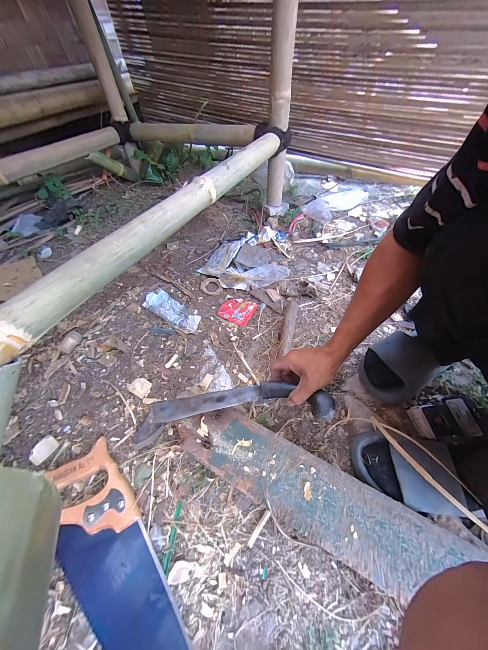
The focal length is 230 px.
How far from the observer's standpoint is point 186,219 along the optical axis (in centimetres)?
51.8

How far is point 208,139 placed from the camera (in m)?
0.940

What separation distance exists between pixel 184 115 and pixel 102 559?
1706 mm

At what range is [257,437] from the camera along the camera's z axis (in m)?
0.433

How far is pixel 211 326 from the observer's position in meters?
0.683

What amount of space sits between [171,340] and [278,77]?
1.162m

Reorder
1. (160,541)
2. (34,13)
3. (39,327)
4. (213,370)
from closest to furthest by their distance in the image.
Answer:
(39,327) < (160,541) < (213,370) < (34,13)

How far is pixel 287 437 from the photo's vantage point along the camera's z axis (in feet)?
1.580

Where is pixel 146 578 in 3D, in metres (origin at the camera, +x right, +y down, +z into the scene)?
(-0.152, 0.396, 0.354)

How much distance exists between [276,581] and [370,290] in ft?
1.571

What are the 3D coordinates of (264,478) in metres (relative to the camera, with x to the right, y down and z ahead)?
(0.035, 0.266, 0.391)

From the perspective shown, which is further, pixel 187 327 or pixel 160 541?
pixel 187 327

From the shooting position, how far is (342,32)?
0.732m

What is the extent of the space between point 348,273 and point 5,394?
90.7cm

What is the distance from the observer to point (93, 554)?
37.2cm

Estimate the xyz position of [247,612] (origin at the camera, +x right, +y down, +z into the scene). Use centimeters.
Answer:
(0.6, 42.6, 33.6)

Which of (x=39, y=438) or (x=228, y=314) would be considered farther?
(x=228, y=314)

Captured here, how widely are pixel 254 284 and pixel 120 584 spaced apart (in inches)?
28.42

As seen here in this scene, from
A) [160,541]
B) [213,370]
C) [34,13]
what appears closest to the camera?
[160,541]

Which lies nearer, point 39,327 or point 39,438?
point 39,327

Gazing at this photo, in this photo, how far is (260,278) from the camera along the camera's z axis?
2.583 ft

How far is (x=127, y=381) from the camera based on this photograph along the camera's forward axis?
0.566m

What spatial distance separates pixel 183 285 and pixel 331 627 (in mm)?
785
